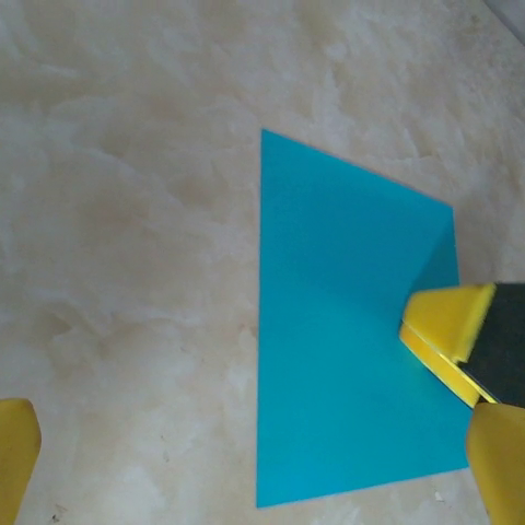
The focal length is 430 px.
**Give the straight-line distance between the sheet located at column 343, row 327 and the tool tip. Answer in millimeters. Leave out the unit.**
168

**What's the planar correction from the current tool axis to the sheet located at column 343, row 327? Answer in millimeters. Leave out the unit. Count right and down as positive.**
[54, 71]

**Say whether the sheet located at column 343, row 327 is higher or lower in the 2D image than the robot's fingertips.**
higher

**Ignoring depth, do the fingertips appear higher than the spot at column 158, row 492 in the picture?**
yes

